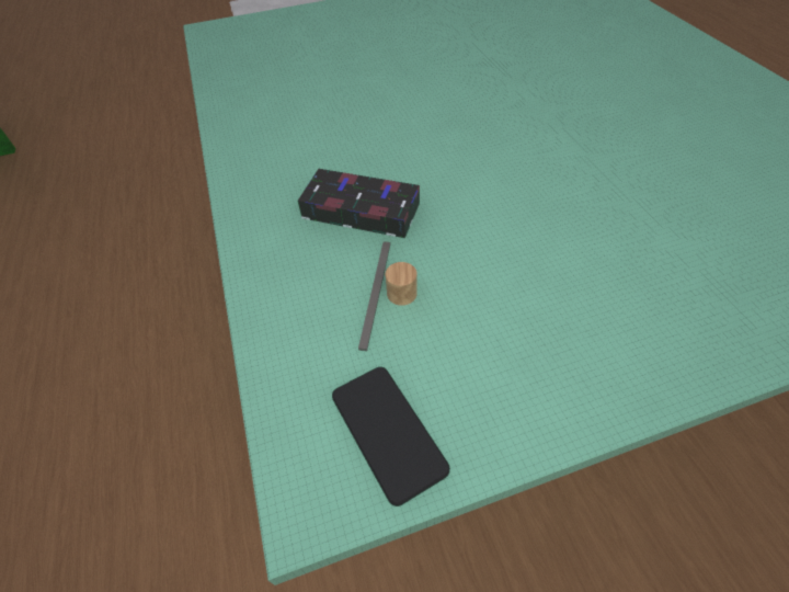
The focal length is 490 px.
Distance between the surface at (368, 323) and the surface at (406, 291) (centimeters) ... 6.1
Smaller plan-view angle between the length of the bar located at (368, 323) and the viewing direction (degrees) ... 11
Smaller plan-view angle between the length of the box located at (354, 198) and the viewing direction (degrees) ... 70
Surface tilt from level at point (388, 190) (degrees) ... 0
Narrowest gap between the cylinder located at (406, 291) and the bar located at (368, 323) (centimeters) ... 0.9
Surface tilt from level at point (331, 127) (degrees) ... 0
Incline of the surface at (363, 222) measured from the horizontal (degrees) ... 90
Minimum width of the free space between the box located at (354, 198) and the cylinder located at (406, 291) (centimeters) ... 8.2
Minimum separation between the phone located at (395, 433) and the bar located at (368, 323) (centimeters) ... 2.9
